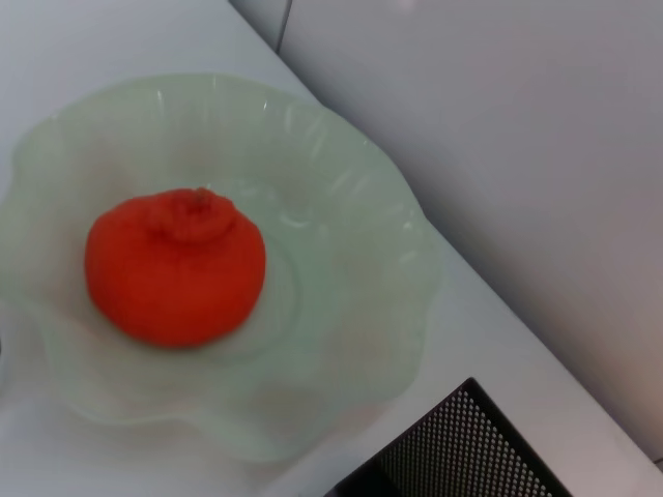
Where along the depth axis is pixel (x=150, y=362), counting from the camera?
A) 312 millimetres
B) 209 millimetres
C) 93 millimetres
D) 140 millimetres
A)
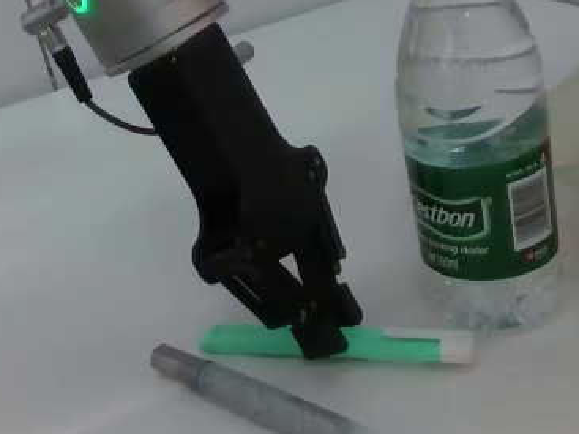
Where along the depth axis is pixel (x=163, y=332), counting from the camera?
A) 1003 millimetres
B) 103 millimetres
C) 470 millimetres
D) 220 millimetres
C)
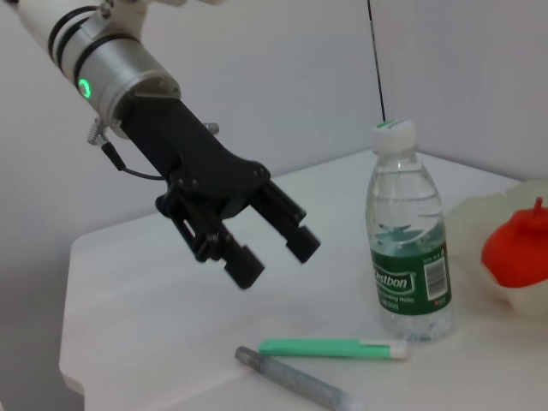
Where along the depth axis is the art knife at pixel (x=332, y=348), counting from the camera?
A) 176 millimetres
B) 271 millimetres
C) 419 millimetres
C)
